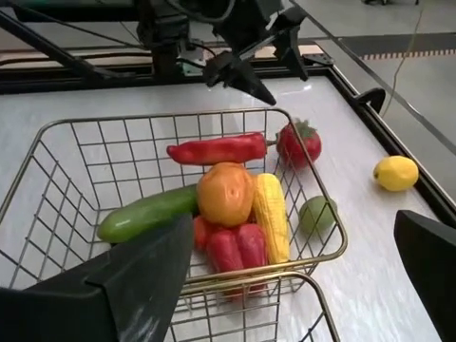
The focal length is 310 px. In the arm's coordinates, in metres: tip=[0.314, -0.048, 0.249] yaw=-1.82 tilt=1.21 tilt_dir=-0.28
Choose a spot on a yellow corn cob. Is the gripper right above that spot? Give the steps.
Yellow corn cob: at (270, 214)
Where the gripper would land: below the picture
Gap right in the picture ≈ 0.007 m
Gap up in the picture ≈ 0.169 m
Picture right, in the arm's axes = (cos(yaw), sin(yaw)) = (cos(-1.82), sin(-1.82)) = (-0.247, -0.969)
Picture up, in the arm's axes = (-sin(yaw), cos(yaw)) = (0.969, -0.247)
Move = gap right × picture right + gap up × picture up = 0.007 × (-0.247, -0.969) + 0.169 × (0.969, -0.247) = (0.162, -0.049) m
New position = tip + move = (0.314, -0.048) + (0.162, -0.049) = (0.476, -0.097) m
Length of the move = √(0.162² + (-0.049)²) = 0.169 m
Lined up (within 0.02 m)? 0.169 ≥ 0.02, so no
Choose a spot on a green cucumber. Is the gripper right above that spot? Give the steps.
Green cucumber: at (146, 214)
Where the gripper would land: below the picture
Gap right in the picture ≈ -0.133 m
Gap up in the picture ≈ 0.161 m
Picture right, in the arm's axes = (cos(yaw), sin(yaw)) = (cos(-1.82), sin(-1.82)) = (-0.247, -0.969)
Picture up, in the arm's axes = (-sin(yaw), cos(yaw)) = (0.969, -0.247)
Move = gap right × picture right + gap up × picture up = -0.133 × (-0.247, -0.969) + 0.161 × (0.969, -0.247) = (0.189, 0.089) m
New position = tip + move = (0.314, -0.048) + (0.189, 0.089) = (0.503, 0.041) m
Length of the move = √(0.189² + 0.089²) = 0.209 m
Lined up (within 0.02 m)? 0.209 ≥ 0.02, so no
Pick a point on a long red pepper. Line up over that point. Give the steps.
Long red pepper: at (217, 150)
Where the gripper would land: below the picture
Gap right in the picture ≈ -0.060 m
Gap up in the picture ≈ 0.226 m
Picture right, in the arm's axes = (cos(yaw), sin(yaw)) = (cos(-1.82), sin(-1.82)) = (-0.247, -0.969)
Picture up, in the arm's axes = (-sin(yaw), cos(yaw)) = (0.969, -0.247)
Move = gap right × picture right + gap up × picture up = -0.060 × (-0.247, -0.969) + 0.226 × (0.969, -0.247) = (0.234, 0.002) m
New position = tip + move = (0.314, -0.048) + (0.234, 0.002) = (0.548, -0.046) m
Length of the move = √(0.234² + 0.002²) = 0.234 m
Lined up to begin with (within 0.02 m)? 0.234 ≥ 0.02, so no
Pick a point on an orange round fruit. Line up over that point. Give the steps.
Orange round fruit: at (226, 193)
Where the gripper would land: below the picture
Gap right in the picture ≈ -0.042 m
Gap up in the picture ≈ 0.162 m
Picture right, in the arm's axes = (cos(yaw), sin(yaw)) = (cos(-1.82), sin(-1.82)) = (-0.247, -0.969)
Picture up, in the arm's axes = (-sin(yaw), cos(yaw)) = (0.969, -0.247)
Move = gap right × picture right + gap up × picture up = -0.042 × (-0.247, -0.969) + 0.162 × (0.969, -0.247) = (0.167, 0.001) m
New position = tip + move = (0.314, -0.048) + (0.167, 0.001) = (0.481, -0.047) m
Length of the move = √(0.167² + 0.001²) = 0.167 m
Lined up to begin with (within 0.02 m)? 0.167 ≥ 0.02, so no
